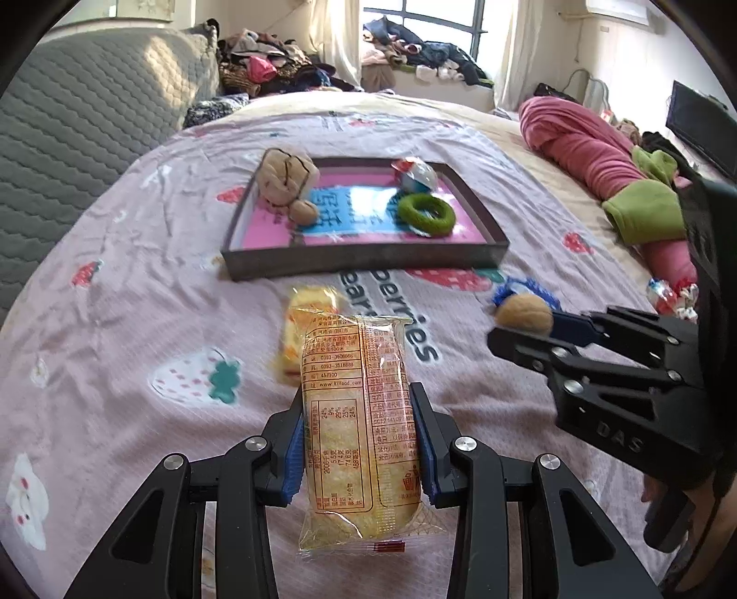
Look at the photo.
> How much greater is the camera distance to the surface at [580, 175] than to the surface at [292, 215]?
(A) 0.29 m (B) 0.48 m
A
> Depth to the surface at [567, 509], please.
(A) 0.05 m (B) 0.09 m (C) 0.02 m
A
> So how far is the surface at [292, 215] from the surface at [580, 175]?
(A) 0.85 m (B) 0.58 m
A
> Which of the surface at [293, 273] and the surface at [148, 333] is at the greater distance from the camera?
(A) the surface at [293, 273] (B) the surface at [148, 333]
A
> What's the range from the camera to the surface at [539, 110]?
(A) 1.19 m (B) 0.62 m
B
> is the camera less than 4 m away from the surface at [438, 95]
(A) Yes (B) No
A
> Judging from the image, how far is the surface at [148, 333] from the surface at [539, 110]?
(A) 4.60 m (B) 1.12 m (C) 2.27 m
B
